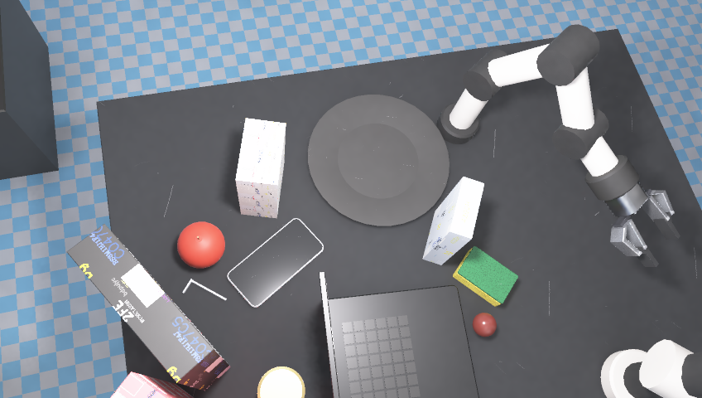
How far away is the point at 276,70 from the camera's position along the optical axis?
2.059 m

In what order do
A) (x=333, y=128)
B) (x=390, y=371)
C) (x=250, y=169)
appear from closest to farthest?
(x=250, y=169)
(x=390, y=371)
(x=333, y=128)

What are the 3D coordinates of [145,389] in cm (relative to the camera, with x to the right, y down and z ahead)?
(-21.8, 20.2, 60.2)

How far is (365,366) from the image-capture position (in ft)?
3.002

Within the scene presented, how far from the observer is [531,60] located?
0.821 metres

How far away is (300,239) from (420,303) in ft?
0.764

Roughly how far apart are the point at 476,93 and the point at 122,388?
67.5 centimetres

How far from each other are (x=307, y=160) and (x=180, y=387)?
0.438 m

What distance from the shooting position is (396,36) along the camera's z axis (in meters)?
2.178

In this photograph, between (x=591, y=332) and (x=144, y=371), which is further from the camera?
(x=591, y=332)

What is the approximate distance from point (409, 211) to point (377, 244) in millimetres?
84

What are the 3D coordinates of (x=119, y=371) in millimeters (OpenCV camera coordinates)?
(-671, 498, 1645)

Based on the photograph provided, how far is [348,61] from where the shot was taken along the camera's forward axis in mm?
2110

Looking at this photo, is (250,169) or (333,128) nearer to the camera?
(250,169)

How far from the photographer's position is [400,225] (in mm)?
1020

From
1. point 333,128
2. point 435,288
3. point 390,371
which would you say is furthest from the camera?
point 333,128

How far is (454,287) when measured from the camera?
3.218 feet

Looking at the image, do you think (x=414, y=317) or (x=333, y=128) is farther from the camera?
(x=333, y=128)

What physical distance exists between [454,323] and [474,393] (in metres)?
0.114

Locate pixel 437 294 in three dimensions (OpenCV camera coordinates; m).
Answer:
(0.148, 0.164, 0.973)

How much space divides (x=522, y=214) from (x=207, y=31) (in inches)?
57.89

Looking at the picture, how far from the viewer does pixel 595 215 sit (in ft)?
3.538

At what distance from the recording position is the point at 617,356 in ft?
3.129
